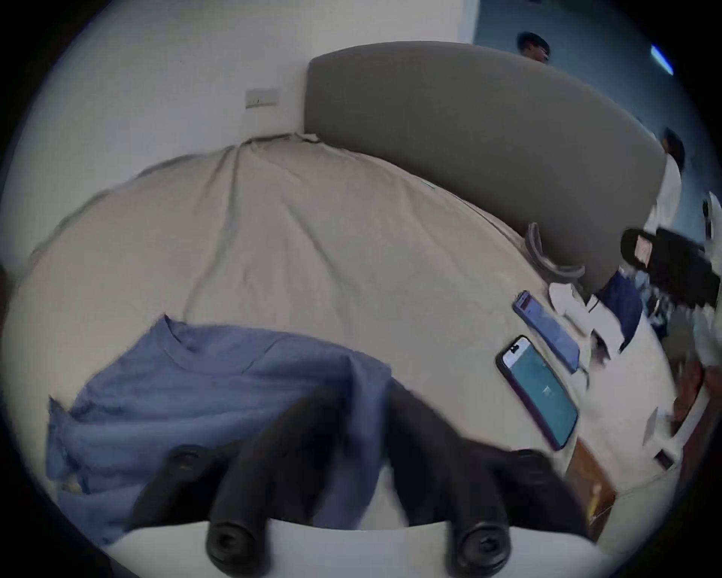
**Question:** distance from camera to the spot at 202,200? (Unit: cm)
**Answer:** 33.1 centimeters or so.

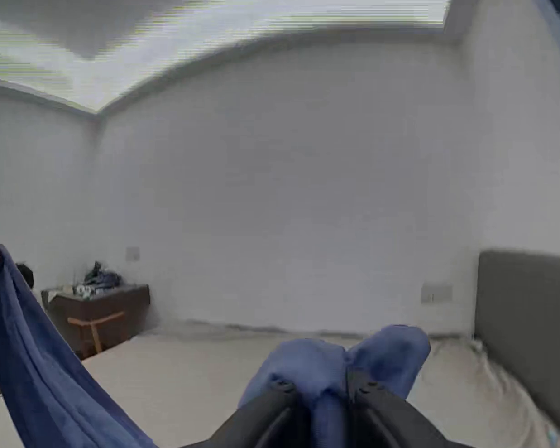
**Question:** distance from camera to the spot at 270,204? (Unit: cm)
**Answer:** 155.8 centimeters or so.

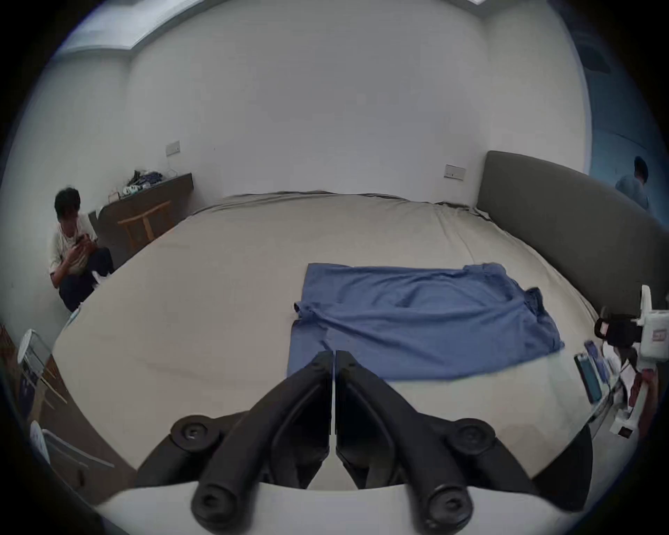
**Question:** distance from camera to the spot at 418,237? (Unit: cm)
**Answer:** 73.3 centimeters or so.

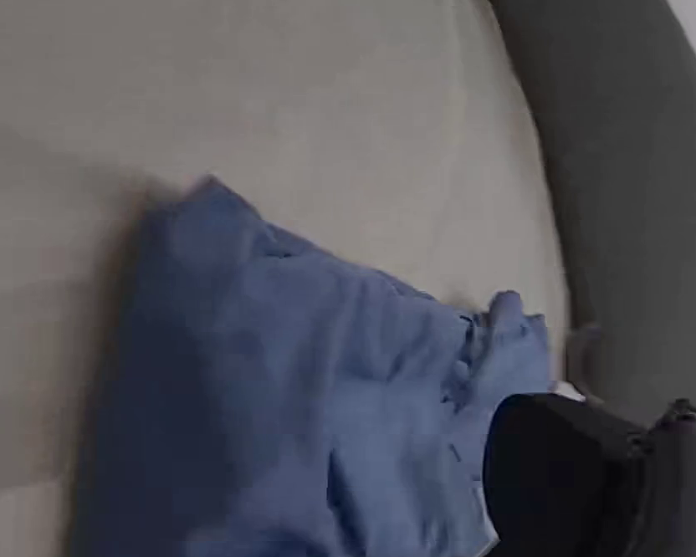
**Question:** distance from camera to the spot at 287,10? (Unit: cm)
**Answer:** 26.4 centimeters or so.

